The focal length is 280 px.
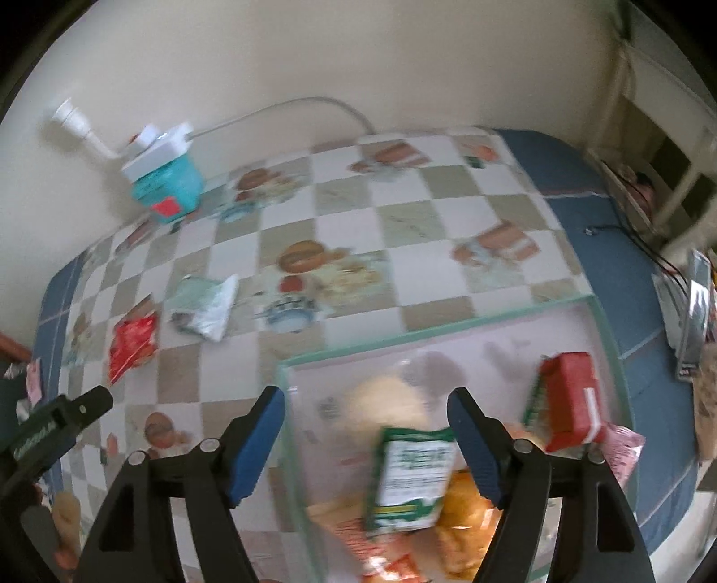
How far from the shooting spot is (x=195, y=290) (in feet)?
0.776

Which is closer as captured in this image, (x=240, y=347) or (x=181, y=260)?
(x=240, y=347)

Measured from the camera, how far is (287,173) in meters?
0.330

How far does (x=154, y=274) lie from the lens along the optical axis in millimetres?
291

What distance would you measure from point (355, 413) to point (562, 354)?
5.99 inches

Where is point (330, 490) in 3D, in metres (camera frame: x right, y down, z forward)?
(-0.026, 0.137, 0.183)

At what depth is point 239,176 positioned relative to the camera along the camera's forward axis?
1.127 feet

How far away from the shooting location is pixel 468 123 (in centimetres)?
34.4

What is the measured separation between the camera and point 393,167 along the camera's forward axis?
31.4 cm

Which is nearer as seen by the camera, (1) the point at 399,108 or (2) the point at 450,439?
(2) the point at 450,439

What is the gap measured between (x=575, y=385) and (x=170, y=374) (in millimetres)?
366

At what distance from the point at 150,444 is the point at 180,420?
0.192 ft

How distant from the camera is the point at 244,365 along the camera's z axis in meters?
0.233

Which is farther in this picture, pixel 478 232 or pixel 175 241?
pixel 175 241

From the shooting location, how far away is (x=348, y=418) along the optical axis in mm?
165

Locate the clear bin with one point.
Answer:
(448, 330)

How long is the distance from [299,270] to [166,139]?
0.252 metres

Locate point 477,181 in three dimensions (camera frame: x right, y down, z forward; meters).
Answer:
(0.143, -0.167, 0.294)

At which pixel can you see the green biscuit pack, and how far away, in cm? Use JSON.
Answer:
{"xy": [410, 476], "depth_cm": 13.2}
